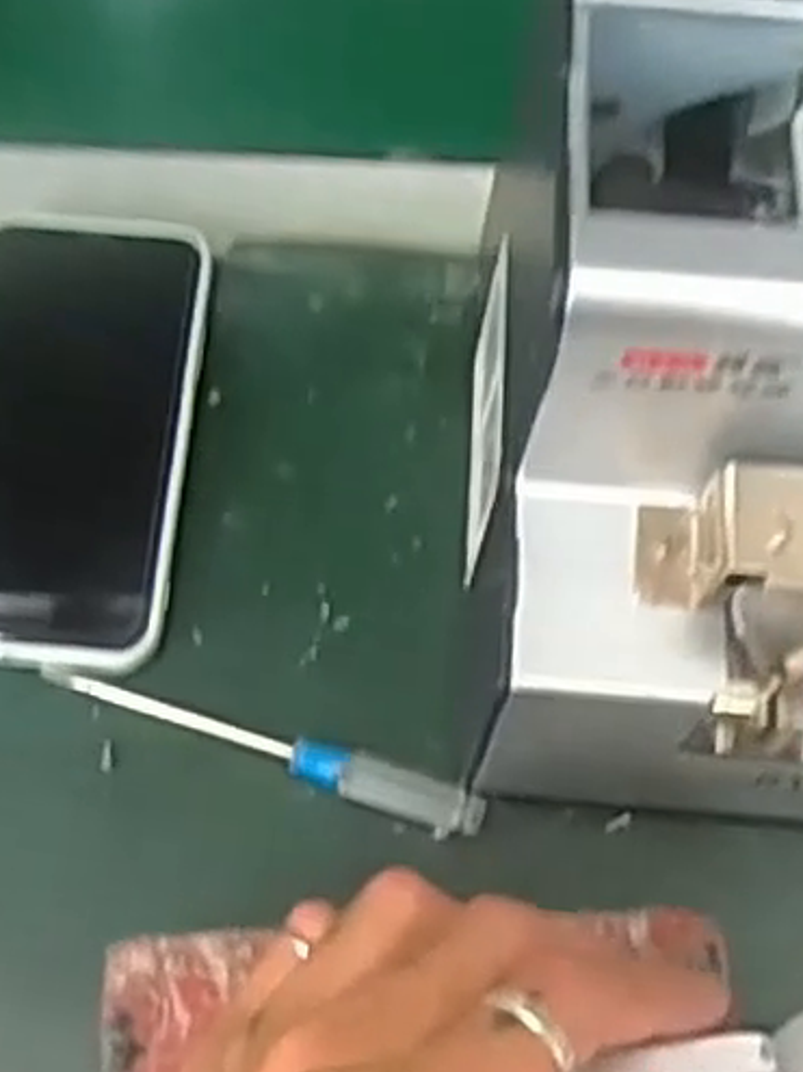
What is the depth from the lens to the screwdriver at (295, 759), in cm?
40.9
